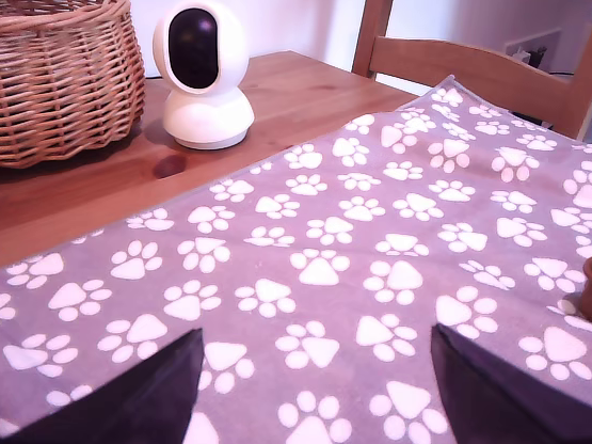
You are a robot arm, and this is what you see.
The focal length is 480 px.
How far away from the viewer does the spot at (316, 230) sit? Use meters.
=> 0.327 m.
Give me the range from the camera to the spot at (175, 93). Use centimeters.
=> 41.6 cm.
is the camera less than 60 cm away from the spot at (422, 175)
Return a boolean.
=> True
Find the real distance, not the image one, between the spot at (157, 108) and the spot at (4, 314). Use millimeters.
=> 301 mm.
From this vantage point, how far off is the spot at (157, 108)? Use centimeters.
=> 50.6 cm.
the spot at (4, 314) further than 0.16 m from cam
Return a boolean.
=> True
